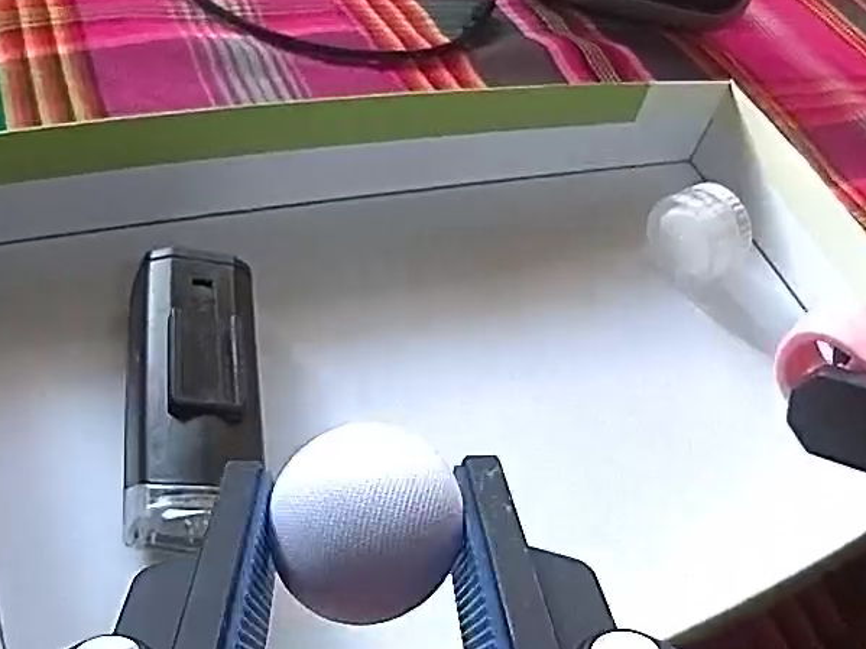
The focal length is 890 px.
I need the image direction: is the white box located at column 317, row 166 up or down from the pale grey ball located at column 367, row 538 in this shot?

up

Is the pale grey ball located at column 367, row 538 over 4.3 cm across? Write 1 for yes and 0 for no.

0

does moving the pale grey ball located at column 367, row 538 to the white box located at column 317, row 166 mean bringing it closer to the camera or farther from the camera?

farther

